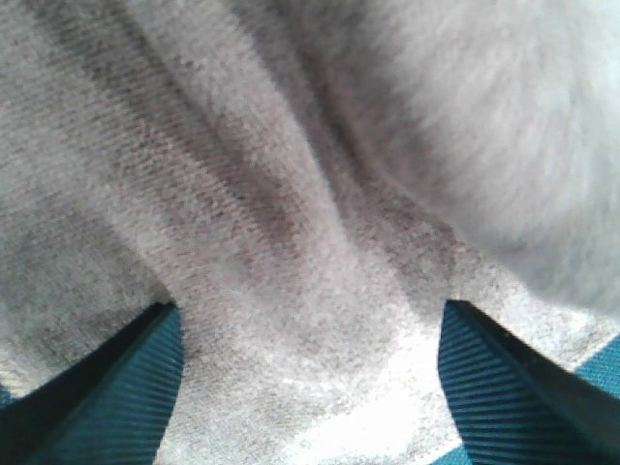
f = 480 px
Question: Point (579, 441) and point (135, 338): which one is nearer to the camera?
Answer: point (579, 441)

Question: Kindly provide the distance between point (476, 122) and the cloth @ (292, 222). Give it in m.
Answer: 0.048 metres

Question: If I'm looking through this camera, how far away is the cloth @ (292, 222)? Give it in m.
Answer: 0.112 metres

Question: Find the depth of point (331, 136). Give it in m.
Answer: 0.105 metres

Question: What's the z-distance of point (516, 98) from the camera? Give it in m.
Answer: 0.109 metres

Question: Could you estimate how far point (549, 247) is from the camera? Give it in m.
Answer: 0.128 metres

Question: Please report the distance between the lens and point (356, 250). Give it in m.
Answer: 0.119 metres

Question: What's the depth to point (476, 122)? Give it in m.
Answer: 0.109 metres

